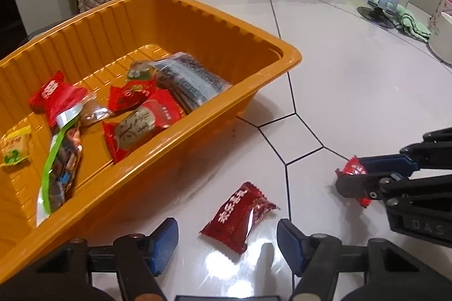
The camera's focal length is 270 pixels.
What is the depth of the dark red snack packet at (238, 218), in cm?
18.5
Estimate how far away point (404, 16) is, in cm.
39.9
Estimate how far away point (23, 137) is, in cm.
20.0
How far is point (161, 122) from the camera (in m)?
0.191
